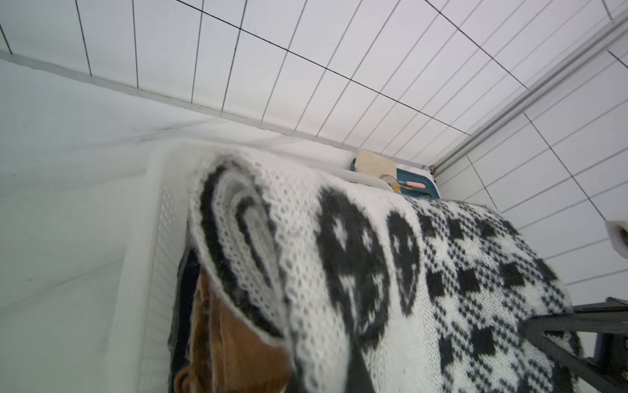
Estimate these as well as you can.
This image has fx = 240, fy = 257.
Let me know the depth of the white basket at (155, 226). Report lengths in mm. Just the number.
215

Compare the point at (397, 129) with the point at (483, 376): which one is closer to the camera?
point at (483, 376)

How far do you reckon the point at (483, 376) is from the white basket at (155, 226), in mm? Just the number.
281

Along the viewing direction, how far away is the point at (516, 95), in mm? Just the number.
615

